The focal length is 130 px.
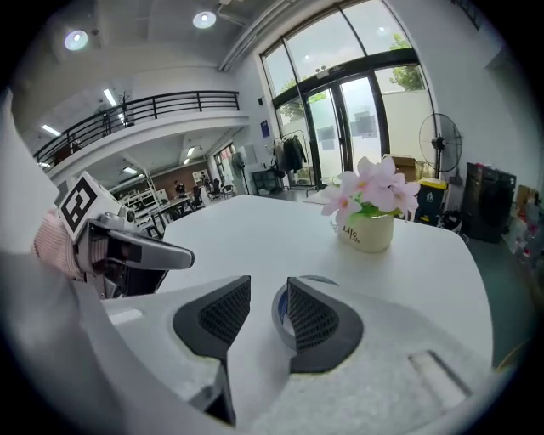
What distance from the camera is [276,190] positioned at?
3.917 metres

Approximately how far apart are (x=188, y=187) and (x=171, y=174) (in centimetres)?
108.1

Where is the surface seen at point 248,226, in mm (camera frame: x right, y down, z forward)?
(-72, 44, 476)

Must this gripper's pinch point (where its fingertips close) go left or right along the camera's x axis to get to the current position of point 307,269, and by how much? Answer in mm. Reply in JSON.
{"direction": "right", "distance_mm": 86}

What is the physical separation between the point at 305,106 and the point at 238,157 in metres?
2.465

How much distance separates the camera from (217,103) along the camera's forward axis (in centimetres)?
315.7

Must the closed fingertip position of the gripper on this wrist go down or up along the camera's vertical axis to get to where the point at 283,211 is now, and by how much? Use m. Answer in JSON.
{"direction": "up", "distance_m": 0.068}

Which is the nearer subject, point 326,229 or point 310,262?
point 310,262

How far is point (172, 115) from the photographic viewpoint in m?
2.551

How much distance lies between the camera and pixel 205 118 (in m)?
2.829

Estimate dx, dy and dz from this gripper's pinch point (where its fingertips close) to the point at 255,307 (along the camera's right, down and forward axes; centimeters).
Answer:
(-1.4, 10.5, 8.4)

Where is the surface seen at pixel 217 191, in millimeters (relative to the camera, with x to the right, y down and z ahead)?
(-2354, -1077, 5704)

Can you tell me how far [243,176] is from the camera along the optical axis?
12.215 ft

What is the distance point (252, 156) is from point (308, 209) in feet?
13.668

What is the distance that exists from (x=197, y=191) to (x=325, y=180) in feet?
15.501

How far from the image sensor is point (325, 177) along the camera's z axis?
2.990 m

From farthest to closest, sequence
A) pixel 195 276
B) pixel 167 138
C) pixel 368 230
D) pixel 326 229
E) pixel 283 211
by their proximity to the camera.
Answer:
pixel 167 138, pixel 283 211, pixel 326 229, pixel 195 276, pixel 368 230

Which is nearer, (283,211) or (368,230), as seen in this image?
(368,230)

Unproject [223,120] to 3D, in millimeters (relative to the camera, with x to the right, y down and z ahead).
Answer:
(-1319, -2793, 3191)

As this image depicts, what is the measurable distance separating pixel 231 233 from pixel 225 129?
5.498 m

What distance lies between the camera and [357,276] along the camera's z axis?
19.2cm

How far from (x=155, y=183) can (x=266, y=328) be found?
7615 mm

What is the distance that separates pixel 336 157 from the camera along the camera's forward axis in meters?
2.587

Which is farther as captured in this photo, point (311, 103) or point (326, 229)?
point (311, 103)

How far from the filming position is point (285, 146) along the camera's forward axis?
2.818m

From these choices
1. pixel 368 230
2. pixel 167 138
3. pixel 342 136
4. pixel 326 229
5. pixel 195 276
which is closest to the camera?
pixel 368 230

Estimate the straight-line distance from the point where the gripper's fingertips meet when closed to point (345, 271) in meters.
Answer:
0.193
